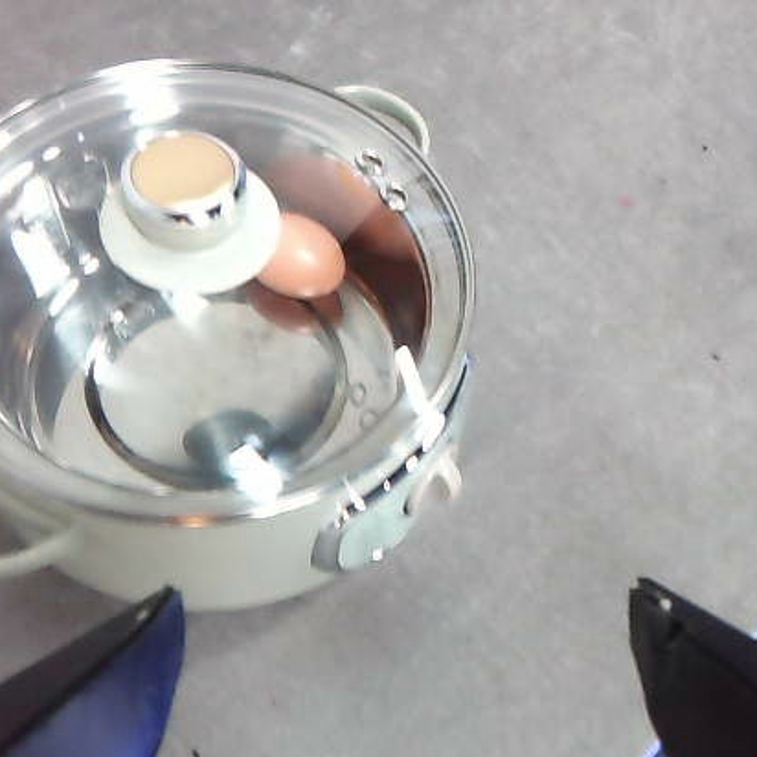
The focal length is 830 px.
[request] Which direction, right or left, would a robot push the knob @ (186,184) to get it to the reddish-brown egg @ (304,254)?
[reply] right
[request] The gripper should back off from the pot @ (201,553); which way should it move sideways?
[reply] right
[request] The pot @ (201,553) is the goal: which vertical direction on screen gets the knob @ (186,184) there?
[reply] down
